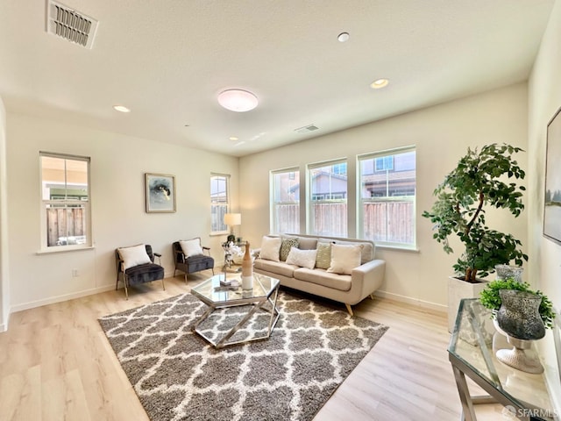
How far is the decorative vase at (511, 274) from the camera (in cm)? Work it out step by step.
Opposite edges: (495, 271), (523, 273)
True size ≈ 21.8 cm
Size in pixels = √((523 - 495)² + (273 - 271)²) = 28 px
Focal length ≈ 230 px
Distance = focal length × true size / size in pixels = 230 × 21.8 / 28 = 179.1 cm
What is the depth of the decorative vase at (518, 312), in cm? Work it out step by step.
Opposite edges: (520, 291), (520, 339)
True size ≈ 24.0 cm
Size in pixels = 339 - 291 = 48 px
Distance = focal length × true size / size in pixels = 230 × 24.0 / 48 = 115.0 cm
